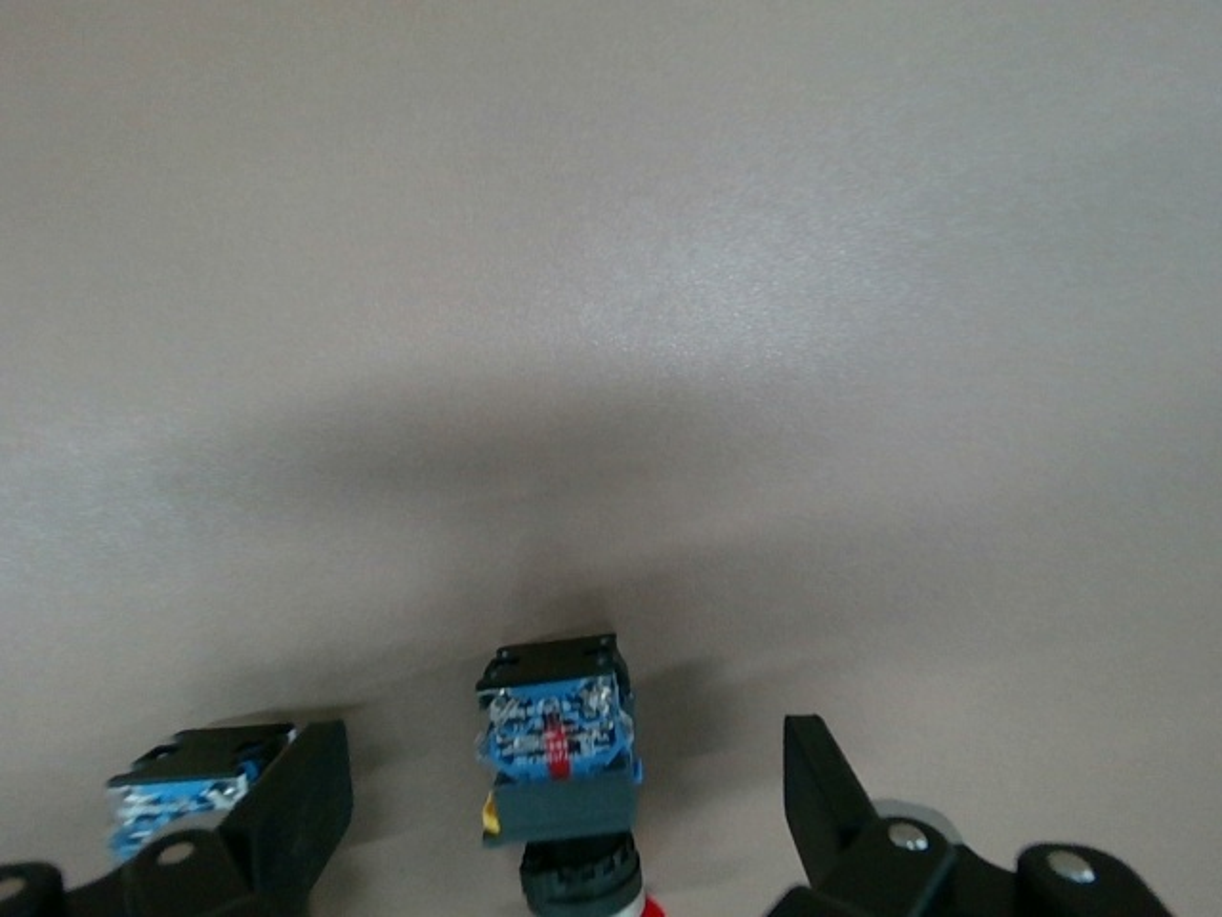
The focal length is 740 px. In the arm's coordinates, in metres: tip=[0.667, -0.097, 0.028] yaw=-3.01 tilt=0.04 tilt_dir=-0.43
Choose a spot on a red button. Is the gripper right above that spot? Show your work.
Red button: pixel (558, 767)
Spot straight below the gripper: (570, 710)
Error right in the picture ≈ -0.004 m
Error up in the picture ≈ -0.015 m
Picture right, in the arm's axes = (cos(yaw), sin(yaw)) = (cos(-3.01), sin(-3.01)) = (-0.991, -0.131)
Picture up, in the arm's axes = (-sin(yaw), cos(yaw)) = (0.131, -0.991)
Move = error right × picture right + error up × picture up = -0.004 × (-0.991, -0.131) + (-0.015) × (0.131, -0.991) = (0.002, 0.015) m
Target = tip + move = (0.667, -0.097) + (0.002, 0.015) = (0.669, -0.082) m
Length of the move = √(0.002² + 0.015²) = 0.015 m
Lined up (within 0.02 m)? 0.015 < 0.02, so yes
